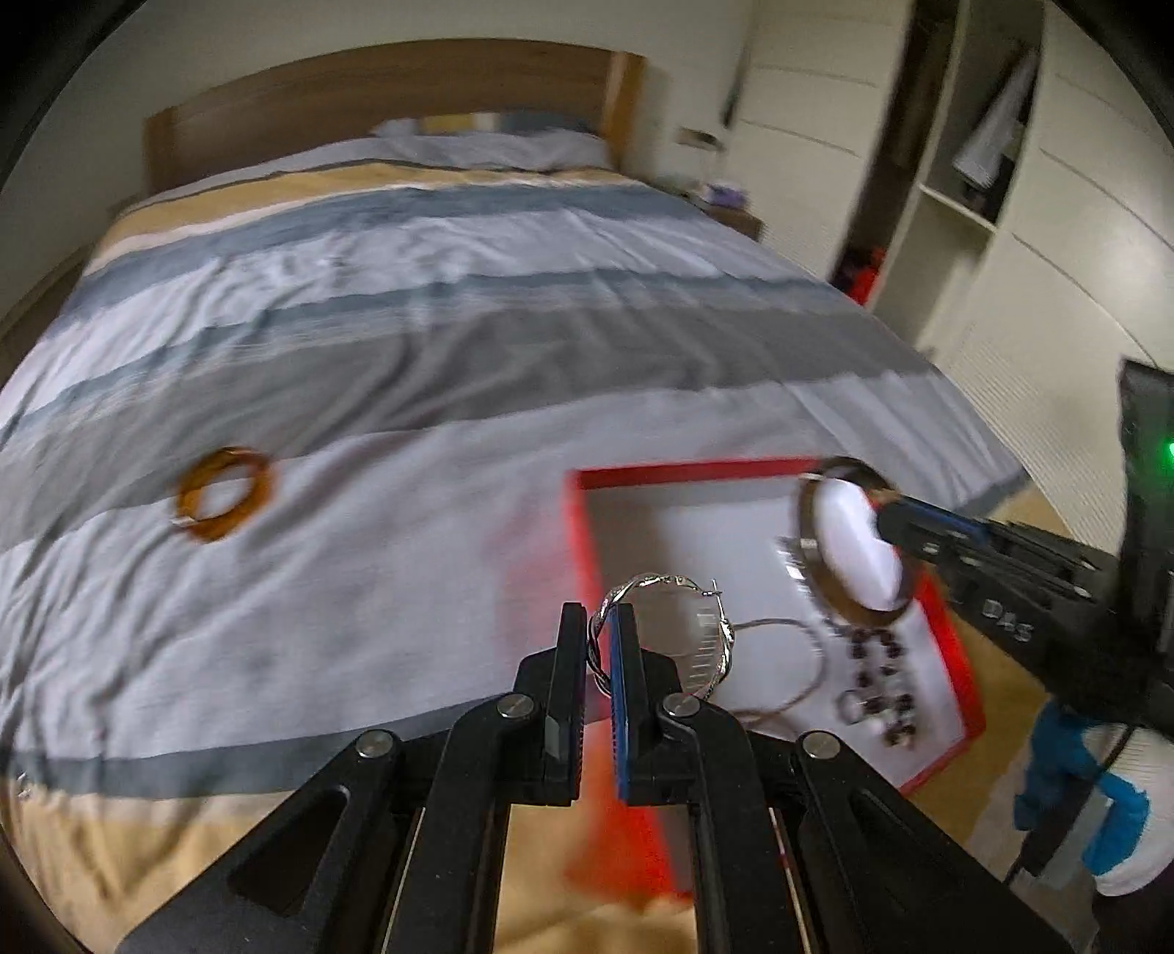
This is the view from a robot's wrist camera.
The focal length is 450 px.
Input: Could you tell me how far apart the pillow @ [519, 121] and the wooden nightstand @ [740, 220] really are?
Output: 91.5 cm
